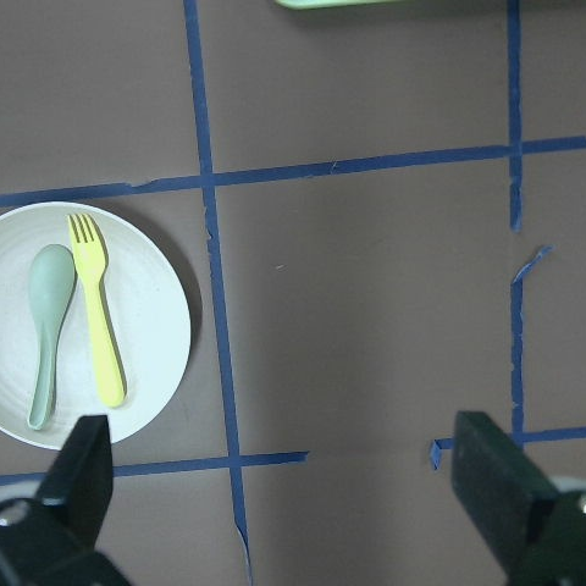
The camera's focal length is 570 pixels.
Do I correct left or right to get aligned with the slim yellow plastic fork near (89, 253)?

Left, that's it.

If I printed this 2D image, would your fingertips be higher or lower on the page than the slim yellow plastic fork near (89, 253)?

The fingertips are lower in the 2D image.

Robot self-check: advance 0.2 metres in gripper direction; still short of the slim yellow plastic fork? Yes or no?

yes

